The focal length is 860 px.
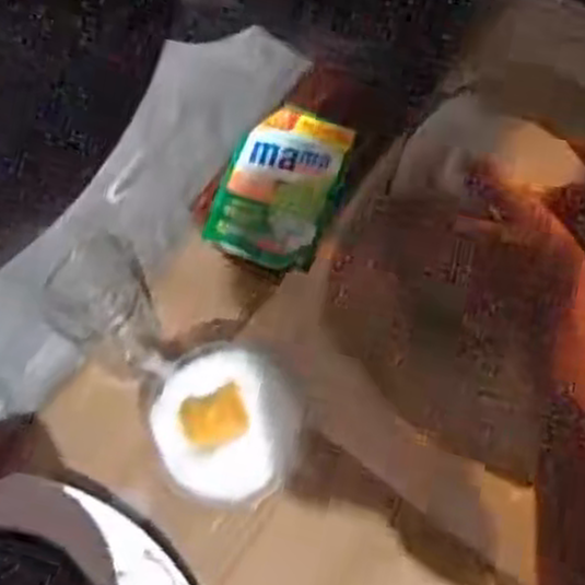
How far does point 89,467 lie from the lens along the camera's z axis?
2.257ft

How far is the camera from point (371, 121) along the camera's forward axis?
698mm

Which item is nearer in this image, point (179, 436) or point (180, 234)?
point (179, 436)

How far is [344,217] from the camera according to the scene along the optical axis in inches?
29.10

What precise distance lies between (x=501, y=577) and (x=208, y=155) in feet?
1.230

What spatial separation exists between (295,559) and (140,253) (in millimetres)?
265

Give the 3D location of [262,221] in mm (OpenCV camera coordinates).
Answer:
(-25, -61, 728)

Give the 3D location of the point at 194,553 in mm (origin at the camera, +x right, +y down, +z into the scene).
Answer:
(-75, 195, 679)

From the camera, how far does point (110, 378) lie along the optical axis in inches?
28.45

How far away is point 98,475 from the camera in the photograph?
689 mm

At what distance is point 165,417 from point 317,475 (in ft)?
0.395

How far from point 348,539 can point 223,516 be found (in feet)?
0.323

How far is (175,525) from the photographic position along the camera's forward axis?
0.683 meters

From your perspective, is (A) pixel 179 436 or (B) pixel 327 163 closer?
(A) pixel 179 436

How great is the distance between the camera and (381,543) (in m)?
0.694

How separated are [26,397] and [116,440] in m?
0.081

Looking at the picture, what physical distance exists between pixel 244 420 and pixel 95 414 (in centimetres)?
13.1

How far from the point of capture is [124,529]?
65.1 cm

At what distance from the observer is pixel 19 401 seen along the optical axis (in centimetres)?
66.3

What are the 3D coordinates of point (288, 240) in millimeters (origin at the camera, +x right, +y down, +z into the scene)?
(-4, -45, 727)

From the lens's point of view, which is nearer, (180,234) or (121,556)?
(121,556)
